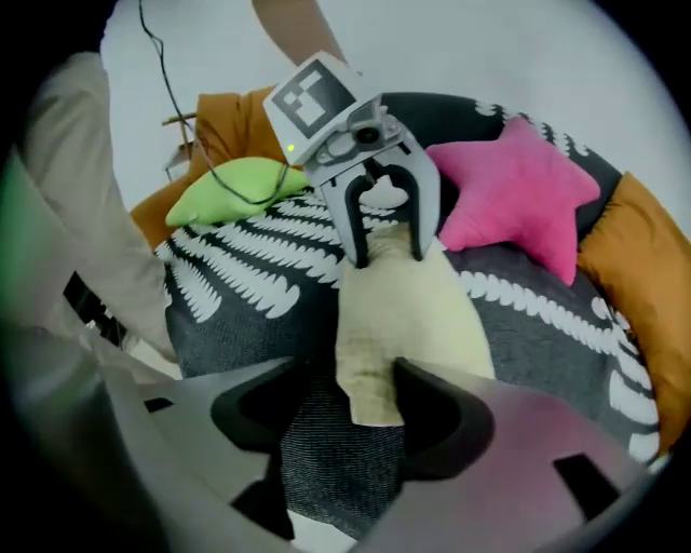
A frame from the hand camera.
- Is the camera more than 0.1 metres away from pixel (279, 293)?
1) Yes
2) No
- 1)
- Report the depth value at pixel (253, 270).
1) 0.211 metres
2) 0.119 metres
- 1)
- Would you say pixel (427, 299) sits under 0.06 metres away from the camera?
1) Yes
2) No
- 2)
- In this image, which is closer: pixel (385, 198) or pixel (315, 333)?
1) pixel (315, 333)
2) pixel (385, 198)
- 1)
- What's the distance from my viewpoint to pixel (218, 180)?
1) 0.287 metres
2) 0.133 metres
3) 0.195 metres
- 1)
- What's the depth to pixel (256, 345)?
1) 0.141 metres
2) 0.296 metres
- 1)
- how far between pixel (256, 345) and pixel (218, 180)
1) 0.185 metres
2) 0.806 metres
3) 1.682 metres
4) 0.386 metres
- 4)
